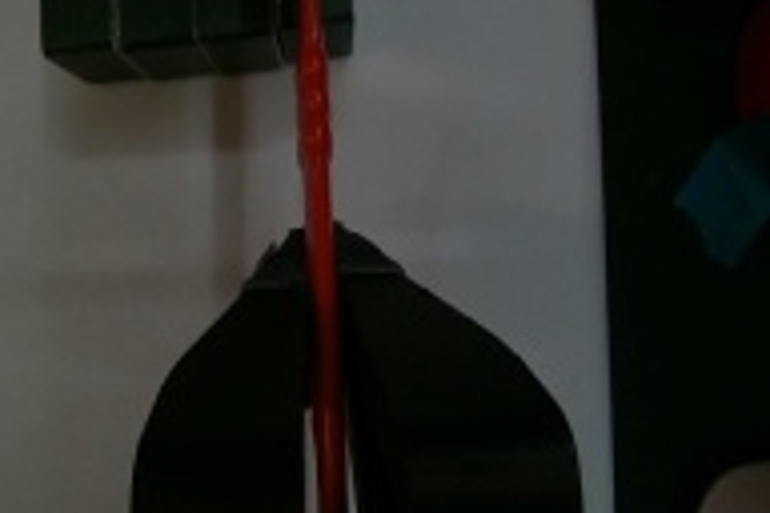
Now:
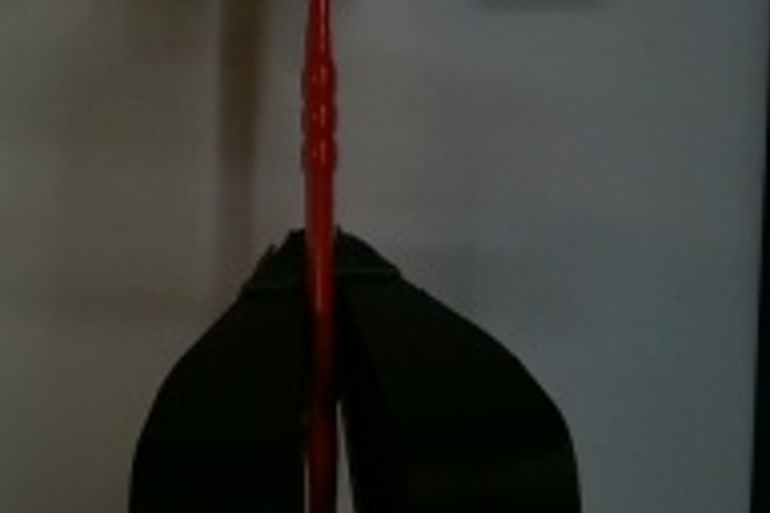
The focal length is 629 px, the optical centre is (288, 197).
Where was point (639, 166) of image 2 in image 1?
[505, 225]
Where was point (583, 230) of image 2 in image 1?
[458, 287]
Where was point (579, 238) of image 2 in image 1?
[455, 295]
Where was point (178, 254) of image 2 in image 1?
[91, 337]
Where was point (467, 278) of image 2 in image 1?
hidden
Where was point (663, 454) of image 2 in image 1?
hidden
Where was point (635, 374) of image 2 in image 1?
hidden
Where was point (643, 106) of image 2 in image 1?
[505, 170]
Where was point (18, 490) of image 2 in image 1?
out of view
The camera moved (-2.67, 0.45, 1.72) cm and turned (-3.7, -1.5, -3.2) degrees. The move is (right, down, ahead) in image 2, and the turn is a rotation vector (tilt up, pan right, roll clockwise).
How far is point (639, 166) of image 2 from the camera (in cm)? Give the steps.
In image 1: (505, 225)
Lens distortion: small
Without the rotation = (505, 225) rotated by (3.7, 1.5, 3.2) degrees = (522, 197)
Disparity in x = 522 − 639 = -117 px
Pixels from centre = 522 − 288 = 234 px
Depth = (focal length × move right − pixels from centre × move ahead) ÷ disparity = (629 × (-2.67) − 234 × 1.72) ÷ (-117) = (-1679.43 − 402.48) ÷ (-117) = -2081.91 ÷ (-117) = 17.8 cm
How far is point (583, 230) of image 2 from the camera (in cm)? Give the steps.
In image 1: (458, 287)
Lens distortion: small, but non-square pixels can throw off triangulation
Estimated depth ≈ 17.7 cm
